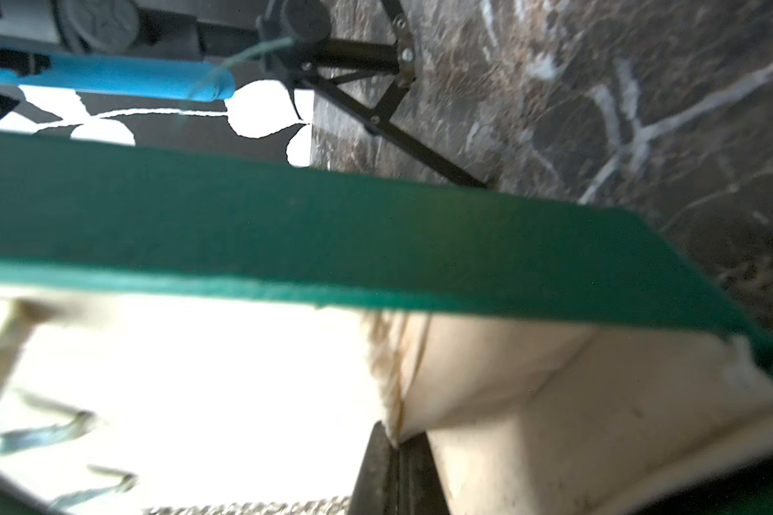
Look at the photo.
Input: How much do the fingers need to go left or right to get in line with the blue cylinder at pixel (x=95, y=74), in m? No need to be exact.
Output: Approximately 0.19 meters to the left.
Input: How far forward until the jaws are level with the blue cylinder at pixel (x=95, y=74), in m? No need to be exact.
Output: The blue cylinder at pixel (x=95, y=74): 0.16 meters.
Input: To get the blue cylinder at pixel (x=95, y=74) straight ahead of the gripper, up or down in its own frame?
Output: Go up.
